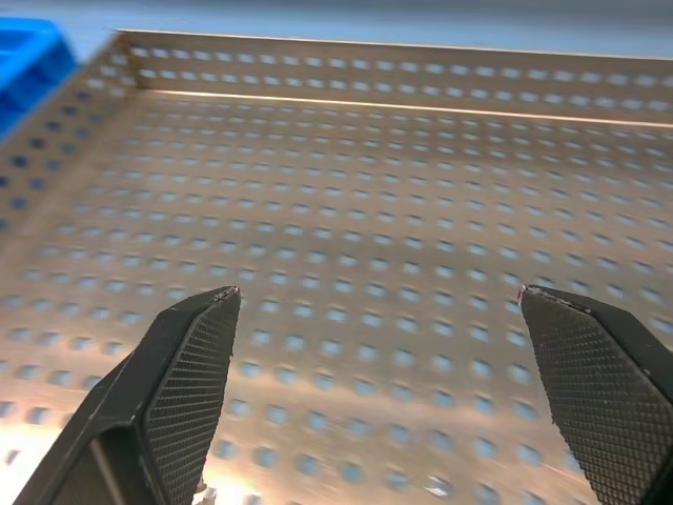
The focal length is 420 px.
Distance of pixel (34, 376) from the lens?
Roughly 180 mm from the viewpoint.

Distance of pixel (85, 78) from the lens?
Roughly 271 mm from the viewpoint.

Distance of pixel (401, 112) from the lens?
Roughly 300 mm from the viewpoint.

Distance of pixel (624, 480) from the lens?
Roughly 65 mm from the viewpoint.

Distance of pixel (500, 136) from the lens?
Roughly 277 mm from the viewpoint.

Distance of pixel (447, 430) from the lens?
Roughly 162 mm from the viewpoint.

